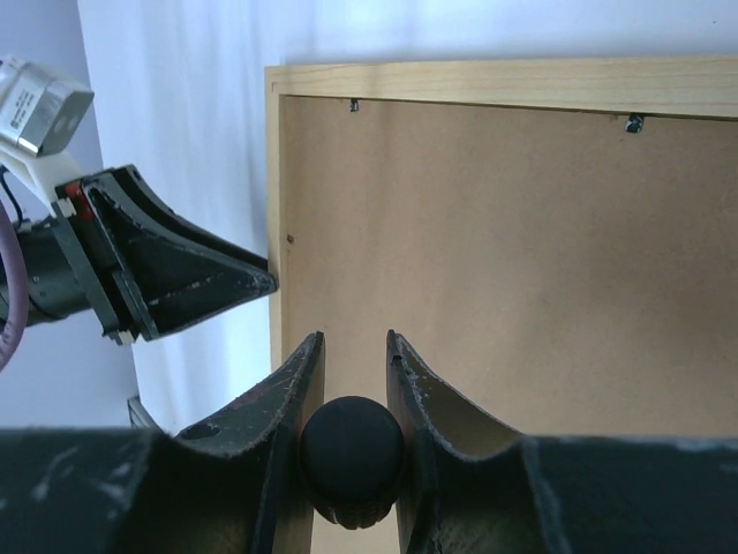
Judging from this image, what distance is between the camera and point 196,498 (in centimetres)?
4.2

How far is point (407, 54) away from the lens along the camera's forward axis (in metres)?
0.21

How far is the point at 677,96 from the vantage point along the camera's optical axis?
0.13 m

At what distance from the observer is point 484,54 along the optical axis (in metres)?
0.18

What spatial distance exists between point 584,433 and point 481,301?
6.7 cm

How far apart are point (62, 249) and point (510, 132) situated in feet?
0.79

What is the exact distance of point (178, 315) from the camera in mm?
286

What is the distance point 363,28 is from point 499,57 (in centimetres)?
8.1

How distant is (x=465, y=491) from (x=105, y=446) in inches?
1.41

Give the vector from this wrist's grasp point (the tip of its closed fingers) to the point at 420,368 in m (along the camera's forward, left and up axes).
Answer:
(-0.037, -0.016, -0.002)

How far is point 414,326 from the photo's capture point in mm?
234

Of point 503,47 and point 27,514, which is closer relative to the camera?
point 27,514

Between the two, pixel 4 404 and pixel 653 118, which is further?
pixel 4 404

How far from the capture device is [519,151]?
173mm

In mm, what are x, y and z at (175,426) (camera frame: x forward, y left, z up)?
(620, 267, -201)

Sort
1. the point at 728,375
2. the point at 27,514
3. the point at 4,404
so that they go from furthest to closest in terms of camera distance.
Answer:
1. the point at 4,404
2. the point at 728,375
3. the point at 27,514

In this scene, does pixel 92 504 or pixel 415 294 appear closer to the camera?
pixel 92 504

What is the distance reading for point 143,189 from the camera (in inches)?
11.44

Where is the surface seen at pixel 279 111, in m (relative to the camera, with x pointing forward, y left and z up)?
(0.274, 0.054, 0.103)

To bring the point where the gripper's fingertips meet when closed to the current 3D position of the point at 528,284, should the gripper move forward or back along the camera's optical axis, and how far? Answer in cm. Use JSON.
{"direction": "forward", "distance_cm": 3.3}

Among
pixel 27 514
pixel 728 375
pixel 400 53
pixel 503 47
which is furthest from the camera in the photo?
pixel 400 53

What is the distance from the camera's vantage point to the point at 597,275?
16.2 cm

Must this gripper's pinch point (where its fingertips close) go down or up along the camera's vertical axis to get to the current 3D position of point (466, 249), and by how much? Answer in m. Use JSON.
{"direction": "up", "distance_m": 0.034}

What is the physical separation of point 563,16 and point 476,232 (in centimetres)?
8.4

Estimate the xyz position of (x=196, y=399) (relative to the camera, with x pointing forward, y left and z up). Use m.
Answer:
(0.530, 0.203, -0.140)

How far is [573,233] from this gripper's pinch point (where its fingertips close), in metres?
0.09

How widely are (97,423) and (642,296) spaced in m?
0.88
